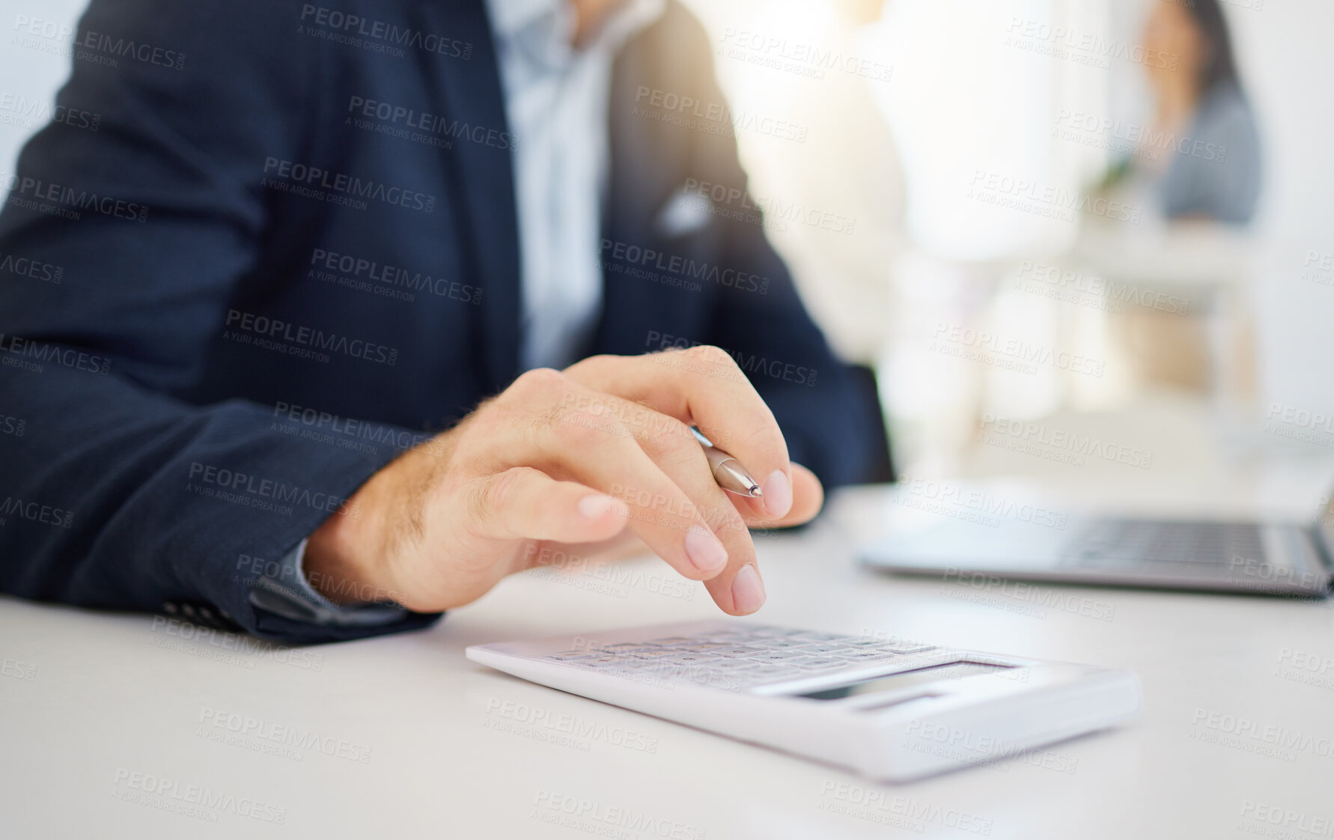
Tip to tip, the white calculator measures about 17.3 cm.
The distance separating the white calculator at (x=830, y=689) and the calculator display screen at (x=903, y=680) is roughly 2.1 cm.
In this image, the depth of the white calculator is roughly 30.7 cm.
